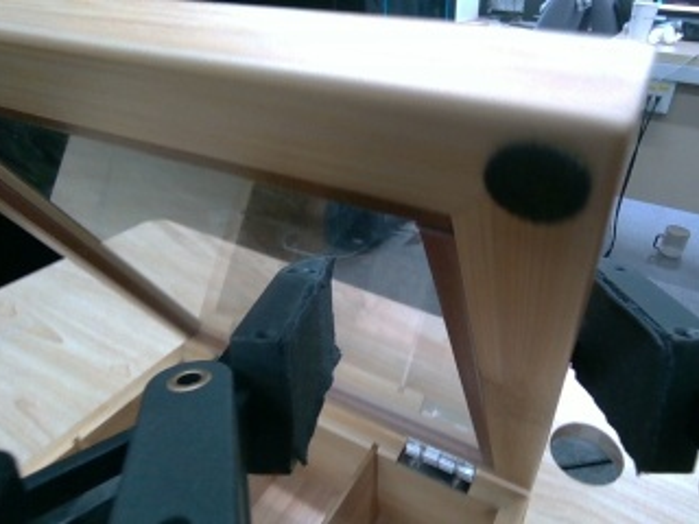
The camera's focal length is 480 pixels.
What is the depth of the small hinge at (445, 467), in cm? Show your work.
Physical size ≈ 3.8 cm
Endpoints: (401, 447), (473, 480)
Apparent size = sqrt((473 - 401)^2 + (480 - 447)^2) = 79 px
Distance = focal length * physical size / apparent size = 480 * 3.8 / 79 = 23.1 cm
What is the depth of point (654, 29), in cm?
144.0
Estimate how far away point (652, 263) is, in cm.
175.3
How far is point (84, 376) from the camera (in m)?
0.380
